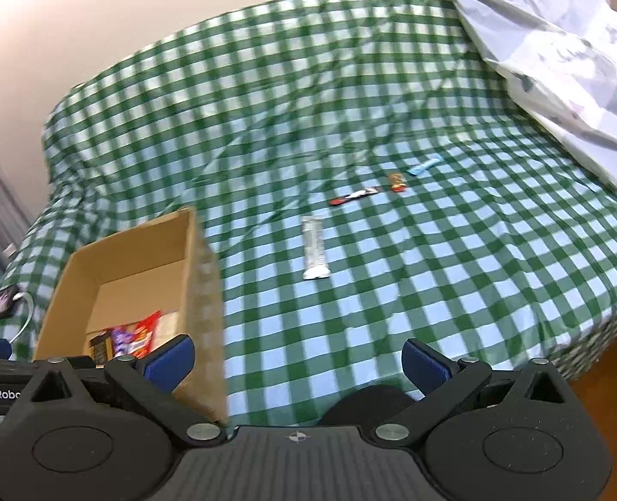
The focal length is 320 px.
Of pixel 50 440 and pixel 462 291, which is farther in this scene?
pixel 462 291

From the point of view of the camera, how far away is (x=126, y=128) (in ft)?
2.218

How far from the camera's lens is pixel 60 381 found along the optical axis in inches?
2.67

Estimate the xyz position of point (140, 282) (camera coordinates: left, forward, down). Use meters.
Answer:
(0.323, 0.555, 0.059)

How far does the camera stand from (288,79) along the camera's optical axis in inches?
26.83

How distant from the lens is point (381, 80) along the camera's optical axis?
2.297 ft

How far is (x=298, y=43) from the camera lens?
652 mm

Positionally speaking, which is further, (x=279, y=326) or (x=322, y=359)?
(x=279, y=326)

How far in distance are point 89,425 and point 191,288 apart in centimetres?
36.2

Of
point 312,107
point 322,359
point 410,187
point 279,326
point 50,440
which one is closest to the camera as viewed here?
point 50,440

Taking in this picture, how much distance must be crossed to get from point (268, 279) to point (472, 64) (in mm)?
802

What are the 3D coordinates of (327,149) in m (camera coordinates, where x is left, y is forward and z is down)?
(-0.045, 0.719, -0.233)

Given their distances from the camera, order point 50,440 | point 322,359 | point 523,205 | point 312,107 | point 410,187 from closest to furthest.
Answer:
point 50,440
point 322,359
point 523,205
point 410,187
point 312,107

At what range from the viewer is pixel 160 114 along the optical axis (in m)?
0.679

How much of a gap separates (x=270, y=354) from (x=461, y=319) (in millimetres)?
266

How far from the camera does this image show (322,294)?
48.4 centimetres

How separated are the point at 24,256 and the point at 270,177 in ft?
1.978

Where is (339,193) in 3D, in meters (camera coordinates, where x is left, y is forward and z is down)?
(-0.066, 0.663, -0.120)

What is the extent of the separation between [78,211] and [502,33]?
4.012 feet

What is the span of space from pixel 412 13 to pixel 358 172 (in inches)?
18.97

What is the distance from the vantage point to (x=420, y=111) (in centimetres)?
72.9

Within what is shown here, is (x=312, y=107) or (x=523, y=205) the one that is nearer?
(x=523, y=205)

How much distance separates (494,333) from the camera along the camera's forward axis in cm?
36.7
